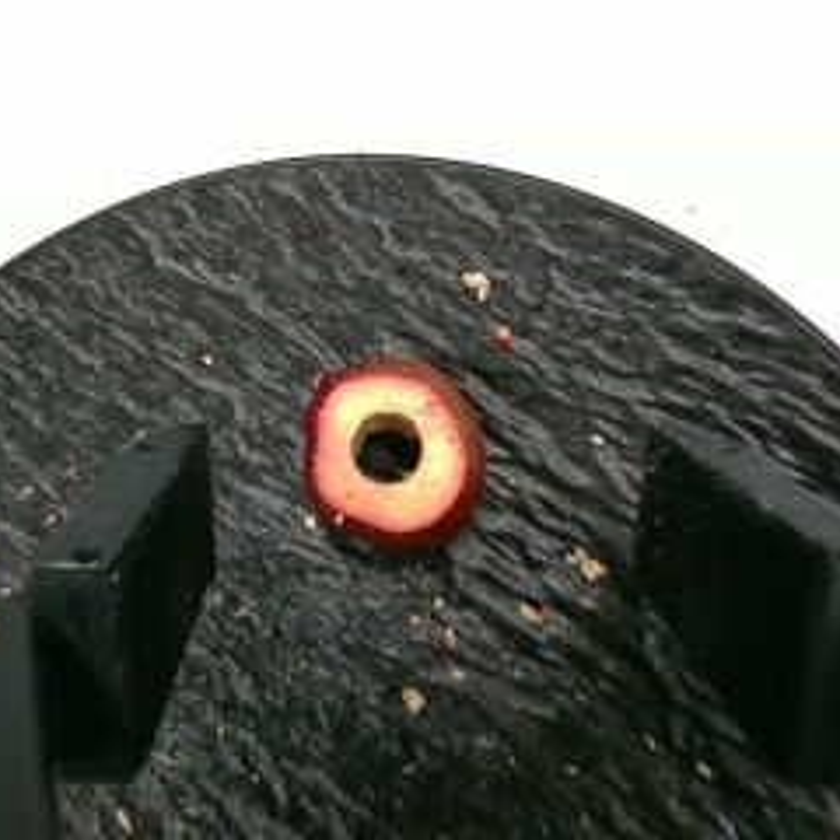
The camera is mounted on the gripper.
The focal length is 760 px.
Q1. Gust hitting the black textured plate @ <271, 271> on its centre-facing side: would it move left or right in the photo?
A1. Left.

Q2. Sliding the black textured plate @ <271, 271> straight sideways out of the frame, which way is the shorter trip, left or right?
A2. Left.

